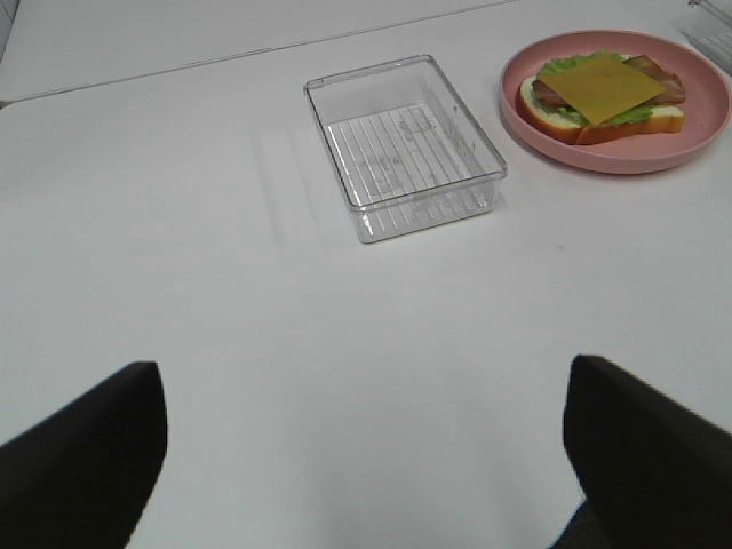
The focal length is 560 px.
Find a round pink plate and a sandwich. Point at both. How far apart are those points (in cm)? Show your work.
Round pink plate: pixel (707, 105), depth ≈ 54.2 cm
Sandwich: pixel (601, 96), depth ≈ 53.3 cm
Offset across the image ≈ 10.4 cm
Depth offset = 54.2 − 53.3 = 0.9 cm
Straight-line distance = √(offset across the image² + depth offset²) = √(10.4² + 0.9²) = 10.4 cm
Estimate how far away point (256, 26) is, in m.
0.729
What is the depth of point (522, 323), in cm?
41.4
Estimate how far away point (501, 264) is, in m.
0.452
